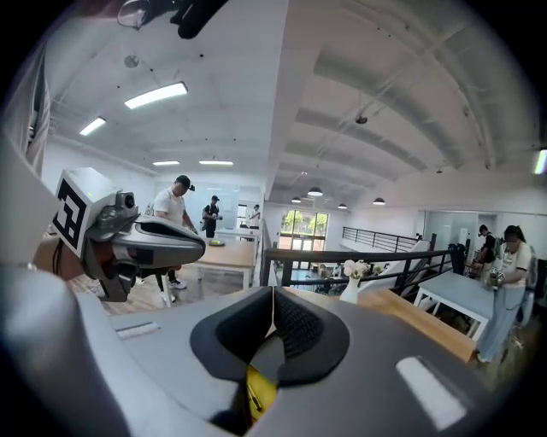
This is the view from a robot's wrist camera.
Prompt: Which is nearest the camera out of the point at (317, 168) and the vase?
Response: vase

